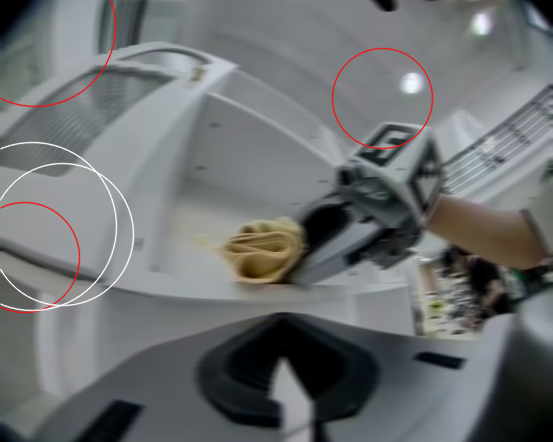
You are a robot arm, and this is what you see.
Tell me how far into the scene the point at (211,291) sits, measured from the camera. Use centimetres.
10.1 centimetres.
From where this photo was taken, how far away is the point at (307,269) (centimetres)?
12.7 centimetres.
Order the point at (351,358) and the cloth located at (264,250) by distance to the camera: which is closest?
The point at (351,358).
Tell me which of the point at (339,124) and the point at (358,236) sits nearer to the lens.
The point at (358,236).
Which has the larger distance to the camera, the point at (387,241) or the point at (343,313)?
The point at (343,313).
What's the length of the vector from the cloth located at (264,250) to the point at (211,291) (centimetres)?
5.5 centimetres.
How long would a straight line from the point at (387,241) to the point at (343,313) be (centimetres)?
53.5 centimetres.
